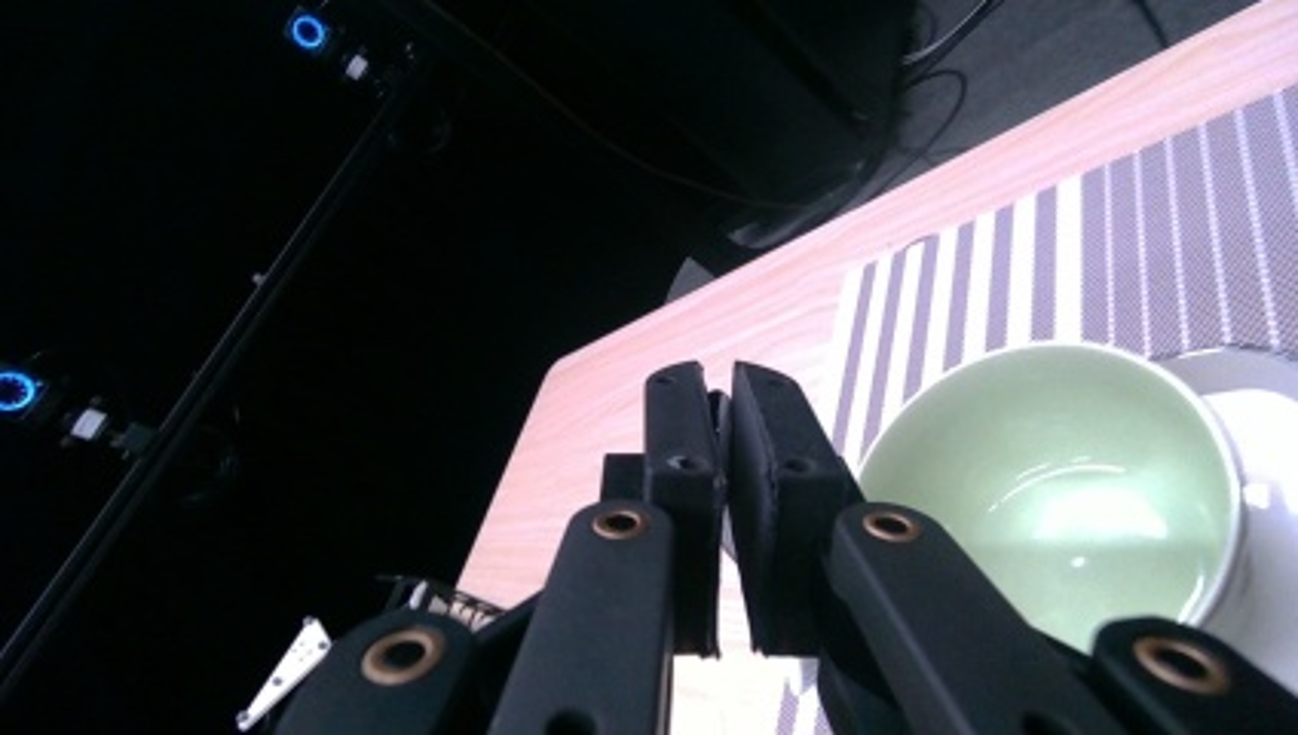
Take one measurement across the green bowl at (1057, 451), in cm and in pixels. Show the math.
True span ≈ 10.9 cm
Opposite edges: (943, 377), (1219, 590)
Apparent span = √((1219 − 943)² + (590 − 377)²) = 349 px
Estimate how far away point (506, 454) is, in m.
1.474
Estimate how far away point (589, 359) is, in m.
0.781
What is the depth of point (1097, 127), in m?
0.347
